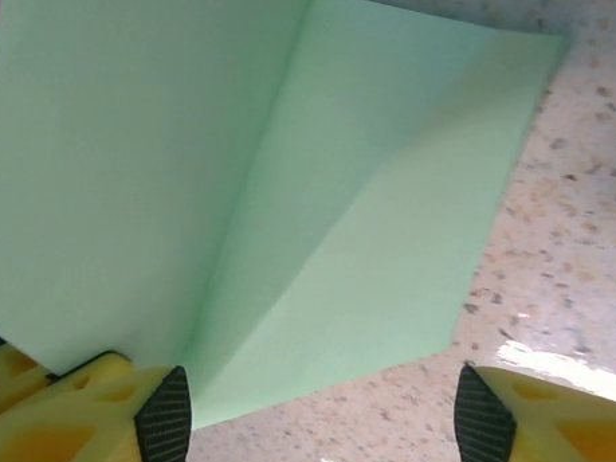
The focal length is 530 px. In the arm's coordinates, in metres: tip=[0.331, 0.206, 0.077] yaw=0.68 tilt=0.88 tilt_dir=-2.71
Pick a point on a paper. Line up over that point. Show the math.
Paper: at (234, 175)
Going straight down, the gripper lands at: (525, 283)
Offset right in the picture ~ -0.091 m
Offset up in the picture ~ 0.018 m
Picture right, in the arm's axes = (cos(yaw), sin(yaw)) = (cos(0.68), sin(0.68)) = (0.778, 0.629)
Picture up, in the arm's axes = (-sin(yaw), cos(yaw)) = (-0.629, 0.778)
Move = offset right * picture right + offset up * picture up = -0.091 * (0.778, 0.629) + 0.018 * (-0.629, 0.778) = (-0.082, -0.043) m
Target = tip + move = (0.331, 0.206) + (-0.082, -0.043) = (0.249, 0.163) m
Length of the move = sqrt((-0.082)**2 + (-0.043)**2) = 0.093 m
Lined up to begin with (within 0.02 m)? 0.093 >= 0.02, so no
